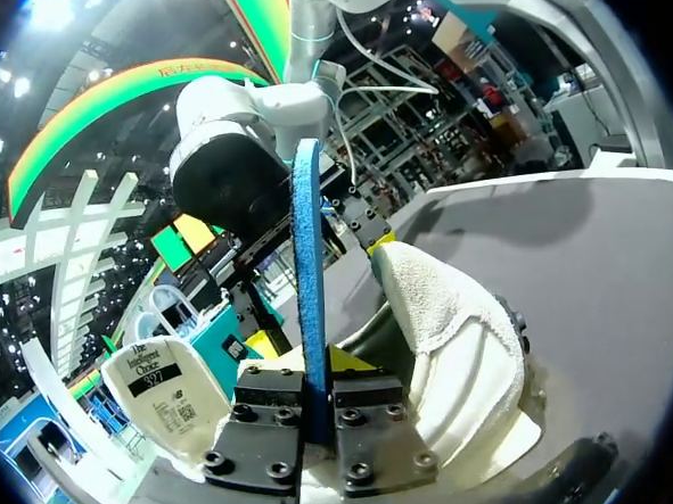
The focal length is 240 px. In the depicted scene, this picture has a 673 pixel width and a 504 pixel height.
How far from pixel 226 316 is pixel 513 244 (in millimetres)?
530

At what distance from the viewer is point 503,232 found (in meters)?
0.251

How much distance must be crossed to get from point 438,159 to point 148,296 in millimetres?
6320

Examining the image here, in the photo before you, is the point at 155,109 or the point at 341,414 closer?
the point at 341,414

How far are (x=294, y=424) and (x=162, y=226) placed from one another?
7.636m

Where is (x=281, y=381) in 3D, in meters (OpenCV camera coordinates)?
(-0.019, 0.045, 0.074)

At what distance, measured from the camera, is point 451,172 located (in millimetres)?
2287

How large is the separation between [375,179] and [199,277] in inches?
234.11

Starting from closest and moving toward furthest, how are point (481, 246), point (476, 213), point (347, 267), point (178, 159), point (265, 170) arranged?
point (178, 159) < point (265, 170) < point (481, 246) < point (476, 213) < point (347, 267)

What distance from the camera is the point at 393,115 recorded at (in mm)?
2010

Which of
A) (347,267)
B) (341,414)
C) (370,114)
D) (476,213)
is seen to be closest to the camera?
(341,414)

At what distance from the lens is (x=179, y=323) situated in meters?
4.698

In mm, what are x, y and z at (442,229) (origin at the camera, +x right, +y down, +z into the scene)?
(198, -43, 421)

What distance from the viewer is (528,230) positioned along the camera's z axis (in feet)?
0.689

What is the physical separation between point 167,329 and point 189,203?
18.790 feet

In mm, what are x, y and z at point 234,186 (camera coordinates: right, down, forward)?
(-68, -44, 146)

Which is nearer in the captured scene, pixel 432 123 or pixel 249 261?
pixel 249 261

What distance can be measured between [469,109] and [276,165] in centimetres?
272.7

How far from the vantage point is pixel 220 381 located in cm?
33.8

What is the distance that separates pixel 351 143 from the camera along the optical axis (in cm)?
210.4

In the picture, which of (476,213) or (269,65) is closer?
(476,213)

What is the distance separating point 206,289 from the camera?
5883mm

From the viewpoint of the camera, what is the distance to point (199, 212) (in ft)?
0.466
